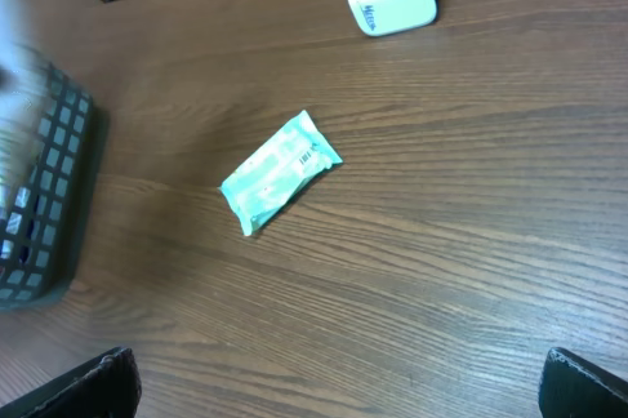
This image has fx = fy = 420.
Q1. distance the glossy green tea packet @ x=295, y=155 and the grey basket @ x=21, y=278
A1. about 42.1 cm

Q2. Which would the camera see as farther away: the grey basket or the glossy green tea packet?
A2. the grey basket

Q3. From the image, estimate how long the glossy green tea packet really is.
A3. about 12.8 cm

